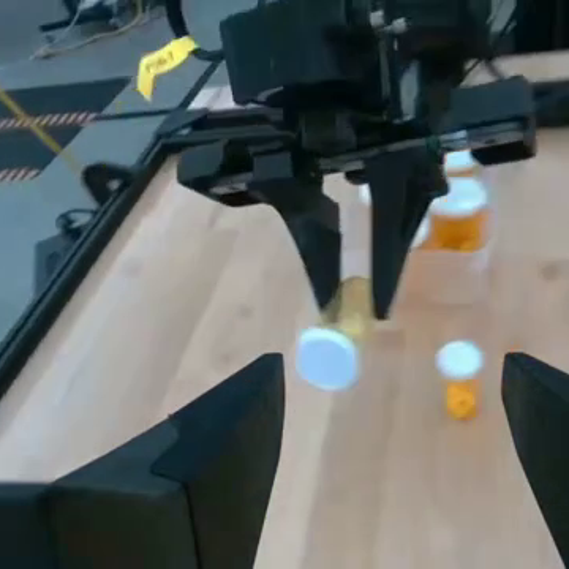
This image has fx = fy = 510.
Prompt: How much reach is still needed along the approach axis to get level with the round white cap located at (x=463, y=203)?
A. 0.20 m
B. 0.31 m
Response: B. 0.31 m

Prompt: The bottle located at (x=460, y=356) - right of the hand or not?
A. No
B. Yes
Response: B. Yes

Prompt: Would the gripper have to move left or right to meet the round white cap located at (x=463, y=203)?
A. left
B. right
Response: B. right

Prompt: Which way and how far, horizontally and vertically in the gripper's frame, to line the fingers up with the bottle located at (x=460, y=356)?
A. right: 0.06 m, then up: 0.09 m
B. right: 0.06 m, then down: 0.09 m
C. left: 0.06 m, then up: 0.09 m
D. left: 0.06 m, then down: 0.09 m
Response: B. right: 0.06 m, then down: 0.09 m

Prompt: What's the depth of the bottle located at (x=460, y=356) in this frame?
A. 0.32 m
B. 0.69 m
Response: A. 0.32 m

